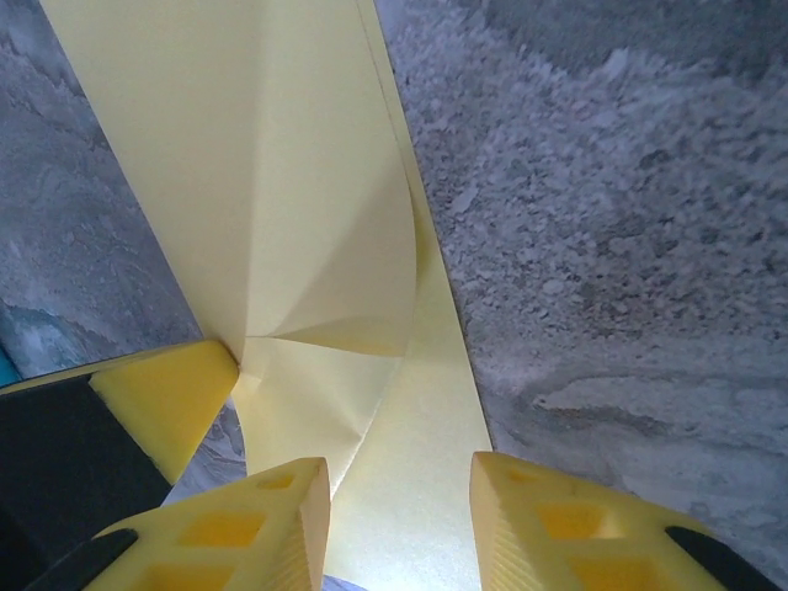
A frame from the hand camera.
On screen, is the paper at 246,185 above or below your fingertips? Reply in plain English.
The paper at 246,185 appears above the fingertips in the photo.

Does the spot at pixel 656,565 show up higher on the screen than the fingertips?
No.

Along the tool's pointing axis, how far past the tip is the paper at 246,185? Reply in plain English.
In the pointing direction, the distance still to close between the jaws and the paper at 246,185 is 46mm.

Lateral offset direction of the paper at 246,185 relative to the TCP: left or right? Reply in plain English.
The paper at 246,185 lies to the gripper's left.

